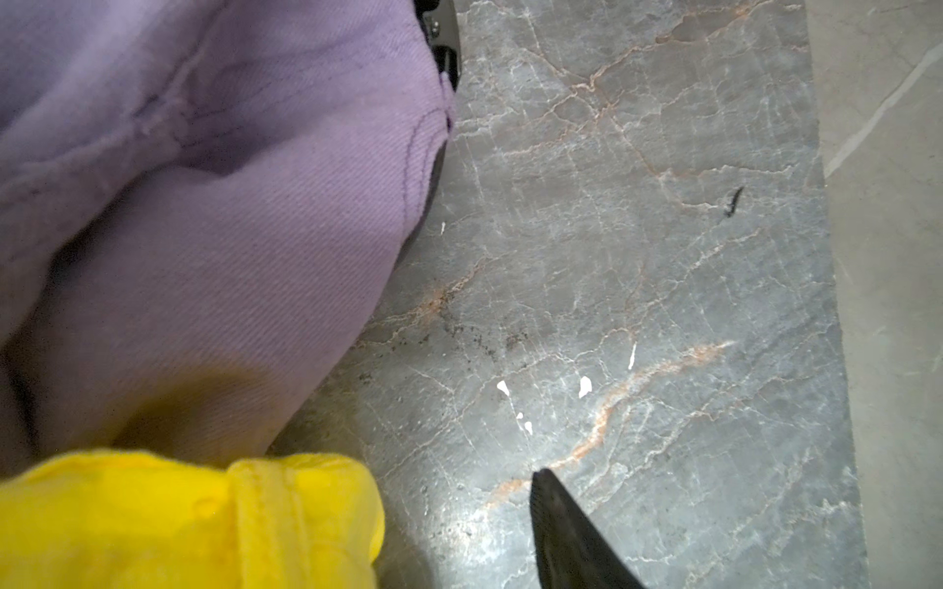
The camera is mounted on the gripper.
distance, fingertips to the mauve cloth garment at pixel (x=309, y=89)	14 cm.
